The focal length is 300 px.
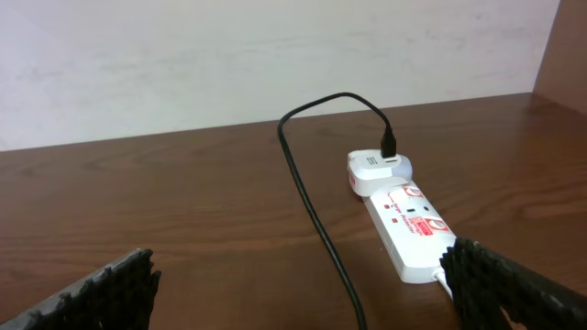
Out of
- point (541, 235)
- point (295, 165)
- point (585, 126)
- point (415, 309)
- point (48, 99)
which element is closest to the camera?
point (415, 309)

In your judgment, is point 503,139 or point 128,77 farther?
point 128,77

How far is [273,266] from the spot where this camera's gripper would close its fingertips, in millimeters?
220

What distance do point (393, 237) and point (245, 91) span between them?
0.41 meters

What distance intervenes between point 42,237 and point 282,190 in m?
0.31

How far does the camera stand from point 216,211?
1.270 feet

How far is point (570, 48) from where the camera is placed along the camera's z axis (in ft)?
1.77

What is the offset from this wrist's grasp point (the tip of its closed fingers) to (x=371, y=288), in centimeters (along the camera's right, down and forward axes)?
(7.4, 7.9, 17.7)

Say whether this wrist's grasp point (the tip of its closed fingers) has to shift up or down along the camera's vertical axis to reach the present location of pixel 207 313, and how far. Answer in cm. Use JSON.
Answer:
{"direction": "down", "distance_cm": 9.9}

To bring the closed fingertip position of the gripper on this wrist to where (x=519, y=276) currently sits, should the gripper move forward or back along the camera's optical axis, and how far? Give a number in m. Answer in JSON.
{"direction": "back", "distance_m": 0.030}

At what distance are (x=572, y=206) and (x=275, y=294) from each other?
35.2 cm

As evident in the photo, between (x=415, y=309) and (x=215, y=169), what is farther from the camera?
(x=215, y=169)

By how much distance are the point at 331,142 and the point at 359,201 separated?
0.16 metres

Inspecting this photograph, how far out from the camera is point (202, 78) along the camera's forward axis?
56.8 cm

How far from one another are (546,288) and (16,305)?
0.41 metres

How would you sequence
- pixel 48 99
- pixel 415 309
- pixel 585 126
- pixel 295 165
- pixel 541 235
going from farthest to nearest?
pixel 48 99
pixel 585 126
pixel 295 165
pixel 541 235
pixel 415 309

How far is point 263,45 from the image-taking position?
1.792ft

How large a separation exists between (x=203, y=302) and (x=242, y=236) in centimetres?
8.6

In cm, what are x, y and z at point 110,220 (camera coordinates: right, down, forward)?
(-23.8, 7.5, 39.0)

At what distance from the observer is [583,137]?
468 millimetres

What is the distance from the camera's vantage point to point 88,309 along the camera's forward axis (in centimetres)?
7.0

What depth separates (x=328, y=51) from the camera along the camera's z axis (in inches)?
22.07

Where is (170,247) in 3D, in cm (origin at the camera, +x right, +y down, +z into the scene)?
(-13.7, 9.6, 33.8)

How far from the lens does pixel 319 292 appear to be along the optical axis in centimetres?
27.3

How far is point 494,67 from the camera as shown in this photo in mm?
599

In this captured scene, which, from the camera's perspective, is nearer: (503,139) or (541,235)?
(541,235)

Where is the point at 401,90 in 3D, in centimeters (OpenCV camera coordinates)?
(22.7, -15.1, 61.1)
